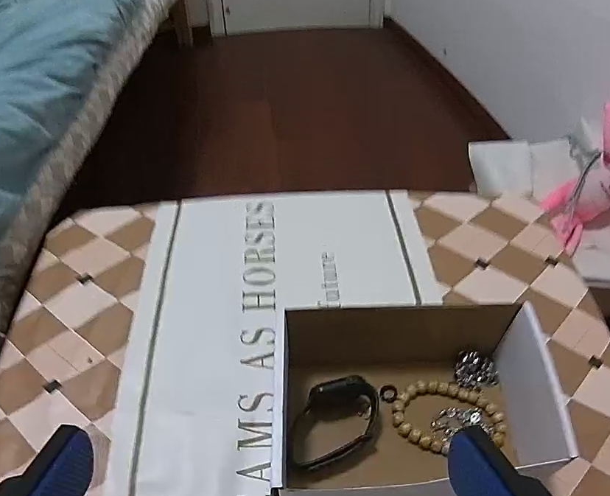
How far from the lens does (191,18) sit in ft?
7.038

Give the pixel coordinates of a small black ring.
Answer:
(388, 392)

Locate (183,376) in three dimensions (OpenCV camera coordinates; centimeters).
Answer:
(-9.3, 9.9, 33.0)

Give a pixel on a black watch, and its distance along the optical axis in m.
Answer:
(335, 421), 0.305 m

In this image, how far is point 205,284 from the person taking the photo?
39.8 centimetres

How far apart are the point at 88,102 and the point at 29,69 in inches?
6.22

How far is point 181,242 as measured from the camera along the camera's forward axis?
1.438 feet

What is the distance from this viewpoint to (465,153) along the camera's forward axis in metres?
1.387

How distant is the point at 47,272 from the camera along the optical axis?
16.12 inches

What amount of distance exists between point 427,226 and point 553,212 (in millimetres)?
566

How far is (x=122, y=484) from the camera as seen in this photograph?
0.867 feet

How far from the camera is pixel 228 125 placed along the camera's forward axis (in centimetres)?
148.8

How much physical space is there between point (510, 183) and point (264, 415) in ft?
2.749

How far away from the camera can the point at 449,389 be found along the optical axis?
12.41 inches

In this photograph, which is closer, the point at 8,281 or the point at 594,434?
the point at 594,434

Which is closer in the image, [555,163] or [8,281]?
[8,281]

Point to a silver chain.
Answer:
(477, 368)

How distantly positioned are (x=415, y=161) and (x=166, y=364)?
1.152m

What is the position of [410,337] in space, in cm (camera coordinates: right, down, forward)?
(7.7, 6.4, 31.6)

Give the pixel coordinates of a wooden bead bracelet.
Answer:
(442, 388)

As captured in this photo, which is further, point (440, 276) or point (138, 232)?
point (138, 232)
